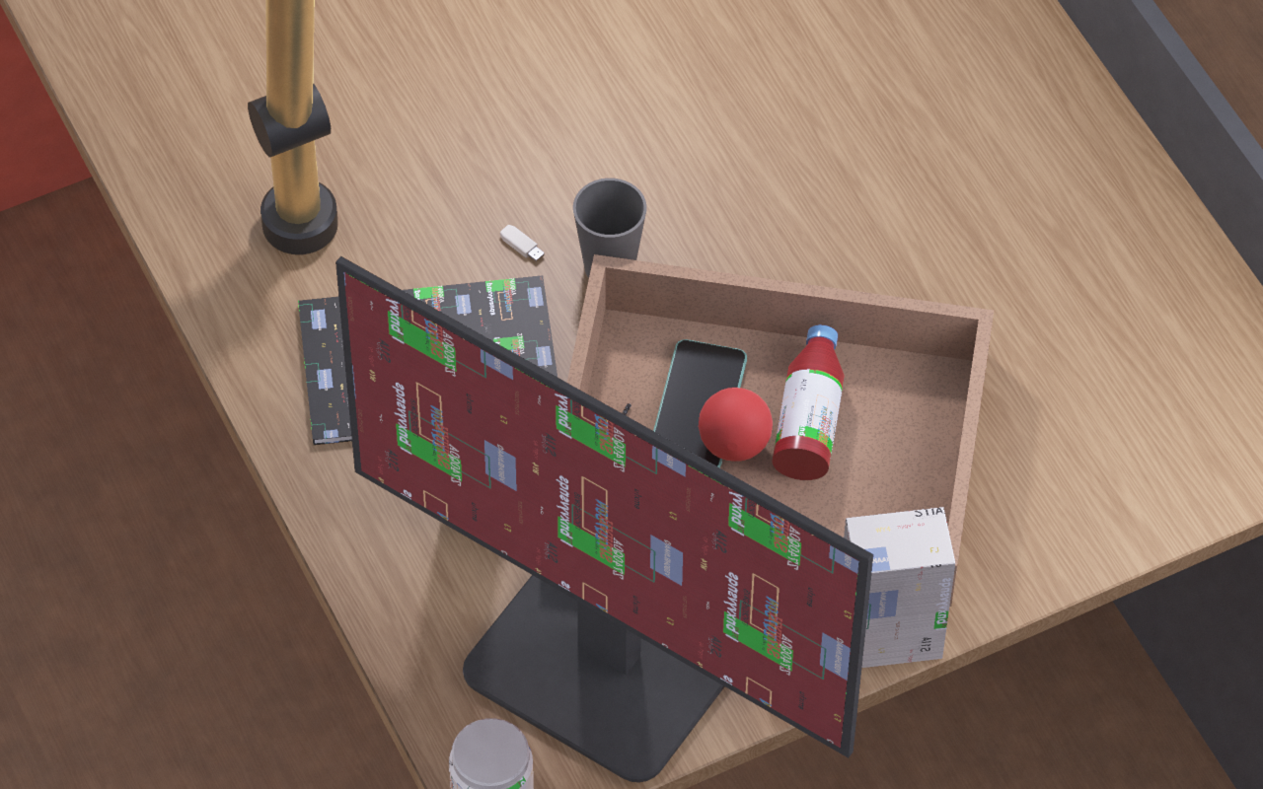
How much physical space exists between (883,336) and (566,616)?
0.447m

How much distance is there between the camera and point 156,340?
200.84 inches

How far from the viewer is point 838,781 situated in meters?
4.760

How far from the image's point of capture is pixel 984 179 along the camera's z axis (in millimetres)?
4229

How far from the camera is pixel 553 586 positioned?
3.818 metres

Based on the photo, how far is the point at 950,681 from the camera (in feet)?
15.865

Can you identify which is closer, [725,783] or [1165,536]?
[1165,536]

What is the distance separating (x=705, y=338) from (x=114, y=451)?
3.767 ft

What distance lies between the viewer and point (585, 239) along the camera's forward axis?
4083 millimetres

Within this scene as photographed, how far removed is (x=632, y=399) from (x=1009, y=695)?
0.943m

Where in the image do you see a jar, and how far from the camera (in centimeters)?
[490,757], 371.2 centimeters

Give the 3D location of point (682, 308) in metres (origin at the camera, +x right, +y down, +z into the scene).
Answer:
(0.051, -0.086, 4.108)

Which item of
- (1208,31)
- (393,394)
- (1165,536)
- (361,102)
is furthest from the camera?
(1208,31)

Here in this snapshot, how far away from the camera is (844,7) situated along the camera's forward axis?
4.356 meters

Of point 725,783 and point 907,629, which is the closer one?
point 907,629

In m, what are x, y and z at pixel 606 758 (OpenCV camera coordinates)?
(-0.024, 0.341, 3.835)

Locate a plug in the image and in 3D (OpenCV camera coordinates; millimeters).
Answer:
(521,243), at (-112, -154, 4168)

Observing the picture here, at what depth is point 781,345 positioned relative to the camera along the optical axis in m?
4.108

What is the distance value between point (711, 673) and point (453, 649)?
0.951 ft
